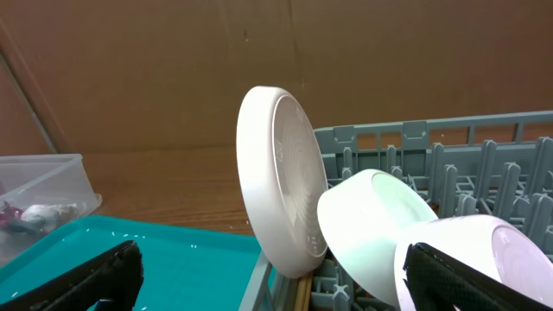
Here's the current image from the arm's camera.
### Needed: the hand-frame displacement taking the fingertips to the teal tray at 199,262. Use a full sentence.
For the jaws to reach the teal tray at 199,262, they need to travel 9.6cm to the left, 20.0cm down and 19.2cm forward.

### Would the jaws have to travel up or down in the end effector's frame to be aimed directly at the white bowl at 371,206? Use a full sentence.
To aim directly at the white bowl at 371,206, the end effector must shift, in its own frame, down.

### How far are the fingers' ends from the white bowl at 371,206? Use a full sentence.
Measured from the fingertips, the white bowl at 371,206 is 13.7cm away.

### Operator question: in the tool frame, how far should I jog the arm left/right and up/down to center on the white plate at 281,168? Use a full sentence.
To center the white plate at 281,168 on the tool axis, the gripper moves 0.5cm to the right and 2.7cm down.

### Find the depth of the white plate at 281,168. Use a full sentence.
Measured from the camera, the white plate at 281,168 is 21.1cm away.

